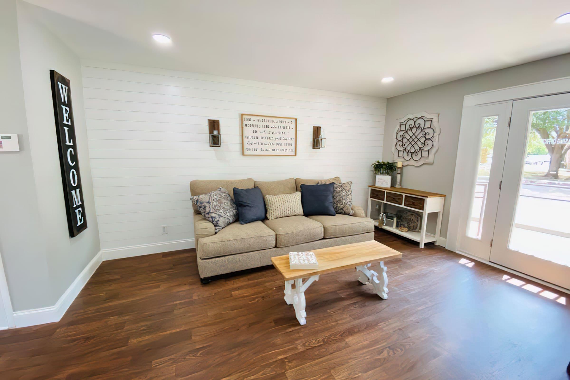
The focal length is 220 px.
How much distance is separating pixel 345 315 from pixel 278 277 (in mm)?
875

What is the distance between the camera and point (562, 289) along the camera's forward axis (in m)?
2.34

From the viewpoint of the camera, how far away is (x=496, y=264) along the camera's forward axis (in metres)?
2.85

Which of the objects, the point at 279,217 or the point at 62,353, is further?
the point at 279,217

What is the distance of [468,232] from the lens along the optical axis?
314cm

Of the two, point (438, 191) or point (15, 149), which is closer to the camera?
point (15, 149)

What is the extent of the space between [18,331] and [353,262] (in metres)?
2.78

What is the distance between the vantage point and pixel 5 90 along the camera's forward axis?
158 centimetres

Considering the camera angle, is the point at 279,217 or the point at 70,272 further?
the point at 279,217

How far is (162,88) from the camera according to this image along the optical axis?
294 centimetres

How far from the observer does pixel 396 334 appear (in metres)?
1.77

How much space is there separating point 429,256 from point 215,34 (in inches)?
148

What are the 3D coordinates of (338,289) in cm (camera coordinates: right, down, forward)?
(57, 107, 238)

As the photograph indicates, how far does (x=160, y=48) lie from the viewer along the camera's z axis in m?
2.35

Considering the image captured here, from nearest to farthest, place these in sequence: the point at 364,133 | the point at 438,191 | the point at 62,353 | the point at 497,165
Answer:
the point at 62,353
the point at 497,165
the point at 438,191
the point at 364,133

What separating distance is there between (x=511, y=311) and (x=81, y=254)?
14.1 feet

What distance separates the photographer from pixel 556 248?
2.38 m

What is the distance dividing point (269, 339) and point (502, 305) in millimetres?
2250

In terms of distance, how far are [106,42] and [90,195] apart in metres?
1.73

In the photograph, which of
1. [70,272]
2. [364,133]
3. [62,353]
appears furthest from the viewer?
[364,133]

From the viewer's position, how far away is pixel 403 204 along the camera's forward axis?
3.59 meters

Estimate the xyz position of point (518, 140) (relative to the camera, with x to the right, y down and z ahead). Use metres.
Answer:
(2.75, -0.58, 2.60)

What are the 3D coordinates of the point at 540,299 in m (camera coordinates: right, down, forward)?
(2.56, 1.10, 2.21)
